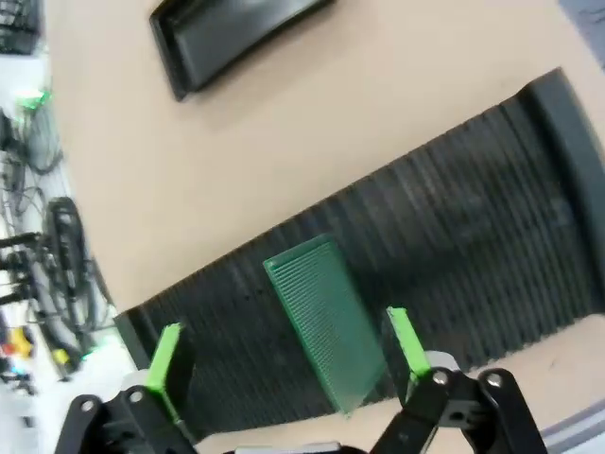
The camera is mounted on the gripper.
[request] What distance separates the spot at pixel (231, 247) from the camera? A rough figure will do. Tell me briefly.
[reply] The camera is 32 cm from the spot at pixel (231, 247).
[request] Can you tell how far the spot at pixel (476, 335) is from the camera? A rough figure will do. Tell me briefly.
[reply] Roughly 23 cm from the viewpoint.
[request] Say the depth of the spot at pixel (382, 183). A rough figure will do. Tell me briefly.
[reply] Estimated at 24 cm.
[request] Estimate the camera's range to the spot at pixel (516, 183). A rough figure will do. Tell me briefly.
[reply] 21 cm, roughly.
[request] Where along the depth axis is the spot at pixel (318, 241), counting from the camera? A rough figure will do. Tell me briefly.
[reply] I'd estimate 25 cm.
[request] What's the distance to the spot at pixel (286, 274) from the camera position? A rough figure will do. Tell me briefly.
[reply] The spot at pixel (286, 274) sits about 21 cm away.
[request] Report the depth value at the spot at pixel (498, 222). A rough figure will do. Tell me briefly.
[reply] Approximately 22 cm.
